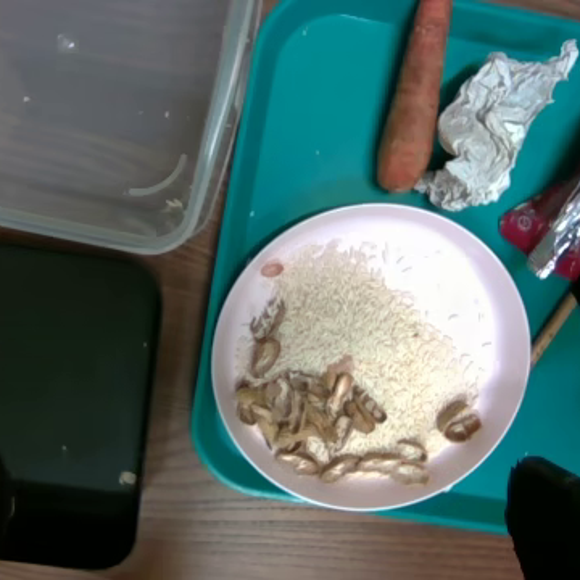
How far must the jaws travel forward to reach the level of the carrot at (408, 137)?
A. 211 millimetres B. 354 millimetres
A
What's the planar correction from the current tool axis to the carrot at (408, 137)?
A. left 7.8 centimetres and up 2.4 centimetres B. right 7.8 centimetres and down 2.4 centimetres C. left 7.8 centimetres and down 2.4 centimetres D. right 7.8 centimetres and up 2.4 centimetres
D
